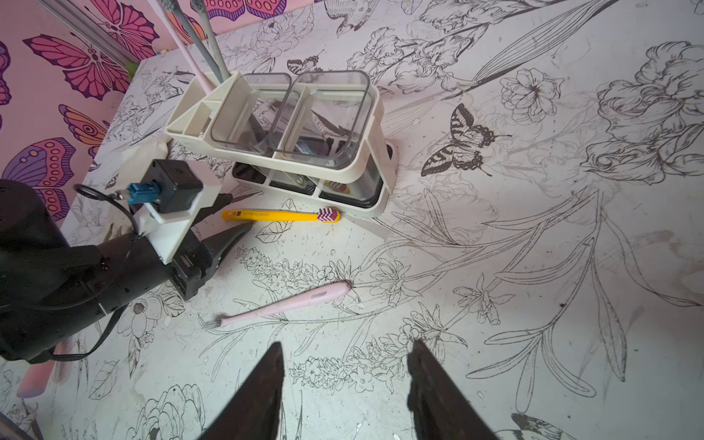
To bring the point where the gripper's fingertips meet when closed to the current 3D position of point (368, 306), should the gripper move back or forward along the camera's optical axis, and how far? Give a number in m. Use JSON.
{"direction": "forward", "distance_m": 0.151}

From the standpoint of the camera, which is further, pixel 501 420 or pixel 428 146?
pixel 428 146

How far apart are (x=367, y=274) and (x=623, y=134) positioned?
10.14 inches

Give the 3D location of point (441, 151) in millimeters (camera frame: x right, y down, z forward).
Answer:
(105, -65, 272)

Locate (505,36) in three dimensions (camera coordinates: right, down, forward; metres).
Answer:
(0.188, -0.196, 0.290)

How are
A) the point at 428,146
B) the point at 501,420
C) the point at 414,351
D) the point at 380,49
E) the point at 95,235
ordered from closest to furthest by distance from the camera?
the point at 414,351
the point at 501,420
the point at 428,146
the point at 380,49
the point at 95,235

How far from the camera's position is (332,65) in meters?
0.377

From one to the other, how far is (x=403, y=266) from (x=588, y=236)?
15.2 centimetres

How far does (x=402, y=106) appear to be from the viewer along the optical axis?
12.14 inches

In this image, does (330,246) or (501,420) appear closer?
(501,420)

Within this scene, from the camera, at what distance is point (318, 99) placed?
0.742 ft

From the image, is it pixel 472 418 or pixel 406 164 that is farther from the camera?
pixel 406 164

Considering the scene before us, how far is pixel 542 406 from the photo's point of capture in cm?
18.1

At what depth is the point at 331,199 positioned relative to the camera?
0.279m

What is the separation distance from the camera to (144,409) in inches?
11.78

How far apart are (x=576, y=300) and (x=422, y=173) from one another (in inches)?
6.43

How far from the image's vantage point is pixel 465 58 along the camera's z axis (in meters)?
0.299

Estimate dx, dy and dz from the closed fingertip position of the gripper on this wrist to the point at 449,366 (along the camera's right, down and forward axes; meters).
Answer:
(0.087, 0.068, 0.113)

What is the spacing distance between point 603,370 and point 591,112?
20.7cm

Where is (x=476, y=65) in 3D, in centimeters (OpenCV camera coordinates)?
(15.3, -16.4, 29.0)

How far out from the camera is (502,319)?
0.206 meters

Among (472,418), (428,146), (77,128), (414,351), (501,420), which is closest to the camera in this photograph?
(472,418)

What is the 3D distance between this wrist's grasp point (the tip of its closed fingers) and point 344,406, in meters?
0.172

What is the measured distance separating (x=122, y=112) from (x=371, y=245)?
0.674 meters

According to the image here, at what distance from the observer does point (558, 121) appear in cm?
24.0

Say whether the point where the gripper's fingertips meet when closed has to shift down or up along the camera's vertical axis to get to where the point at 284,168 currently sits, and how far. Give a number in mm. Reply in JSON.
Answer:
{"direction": "up", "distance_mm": 88}

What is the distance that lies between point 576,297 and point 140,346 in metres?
0.490
